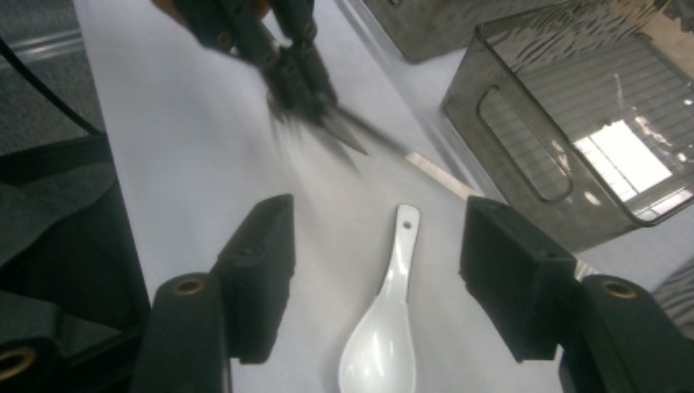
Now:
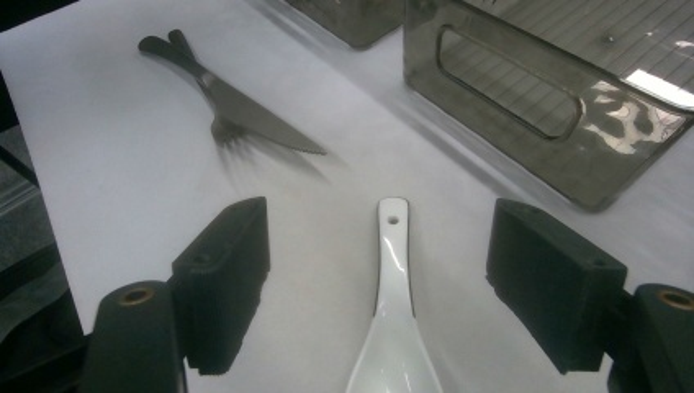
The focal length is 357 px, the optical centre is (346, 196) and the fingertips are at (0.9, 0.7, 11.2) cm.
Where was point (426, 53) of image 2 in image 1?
[468, 91]
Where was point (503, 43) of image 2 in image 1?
[534, 120]
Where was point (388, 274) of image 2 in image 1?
[394, 269]
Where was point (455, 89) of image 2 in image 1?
[480, 129]
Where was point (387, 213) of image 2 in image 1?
[403, 218]
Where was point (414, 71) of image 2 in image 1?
[452, 98]
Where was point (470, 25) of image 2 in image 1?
[515, 98]
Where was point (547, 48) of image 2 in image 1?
[564, 139]
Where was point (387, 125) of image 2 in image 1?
[418, 141]
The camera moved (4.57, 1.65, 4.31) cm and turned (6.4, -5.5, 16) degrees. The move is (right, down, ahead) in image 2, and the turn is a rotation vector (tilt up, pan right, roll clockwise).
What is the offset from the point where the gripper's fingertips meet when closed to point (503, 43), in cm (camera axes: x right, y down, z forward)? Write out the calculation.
Match in image 1: (534, 120)
Lens distortion: small
Corrected for the turn = (534, 120) rotated by (-6.4, 5.5, -16) degrees = (550, 103)
Disparity in y = 103 - 43 = 60 px
Pixels from centre = 103 - 196 = -93 px
Depth = (focal length * move down - pixels from centre * move ahead) / disparity = (357 * 1.65 - (-93) * 4.31) / 60 = (589.05 - (-400.83)) / 60 = 989.88 / 60 = 16.5 cm
Right of the camera = (x - centre x) * depth / focal length = (503 - 346) * 16.5 / 357 = 7.3 cm
Down from the camera = (y - centre y) * depth / focal length = (43 - 196) * 16.5 / 357 = -7.1 cm
Offset = (right, down, depth) - fingertips = (7.3, -7.1, 16.5) - (0.9, 0.7, 11.2) = (6.4, -7.8, 5.3) cm
Is that point where the fingertips would close? no
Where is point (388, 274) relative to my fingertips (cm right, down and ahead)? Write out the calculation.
Match in image 1: (394, 269)
Lens distortion: small
Corrected for the turn = (394, 269) rotated by (-6.4, 5.5, -16) degrees = (456, 291)
Disparity in x = 456 - 388 = 68 px
Pixels from centre = 456 - 346 = 110 px
Depth = (focal length * move right - pixels from centre * move ahead) / disparity = (357 * 4.57 - 110 * 4.31) / 68 = (1631.49 - 474.1) / 68 = 1157.39 / 68 = 17.0 cm
Right of the camera = (x - centre x) * depth / focal length = (388 - 346) * 17.0 / 357 = 2.0 cm
Down from the camera = (y - centre y) * depth / focal length = (274 - 196) * 17.0 / 357 = 3.7 cm
Offset = (right, down, depth) - fingertips = (2.0, 3.7, 17.0) - (0.9, 0.7, 11.2) = (1.1, 3.0, 5.8) cm
Is that point where the fingertips would close? no
